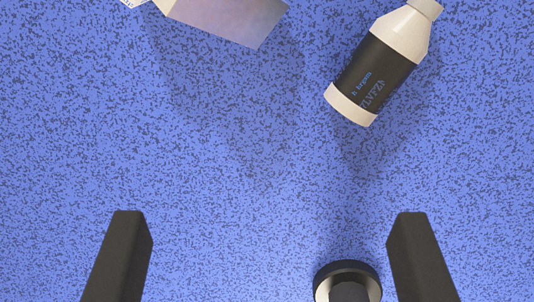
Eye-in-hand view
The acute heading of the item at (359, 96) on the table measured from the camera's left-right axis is 58°.
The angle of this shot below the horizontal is 63°.
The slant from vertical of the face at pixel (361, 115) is 77°.
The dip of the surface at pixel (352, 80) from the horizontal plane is 45°.
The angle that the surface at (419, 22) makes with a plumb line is 59°.
